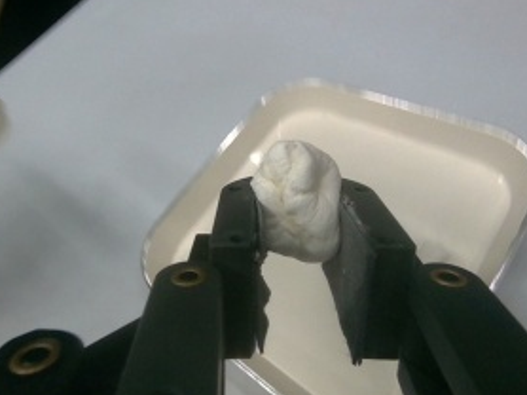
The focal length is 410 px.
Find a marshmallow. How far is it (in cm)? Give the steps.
Position in the image: (296, 177)
Edge pixels: (293, 257), (297, 141)
Apparent size = sqrt((297 - 293)^2 + (257 - 141)^2) = 116 px
True size: about 3.0 cm
Distance = focal length * true size / apparent size = 410 * 3.0 / 116 = 10.6 cm
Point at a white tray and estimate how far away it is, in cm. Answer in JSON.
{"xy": [450, 169], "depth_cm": 20.3}
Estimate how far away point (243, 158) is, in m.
0.246
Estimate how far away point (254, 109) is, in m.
0.246
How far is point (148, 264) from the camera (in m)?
0.211
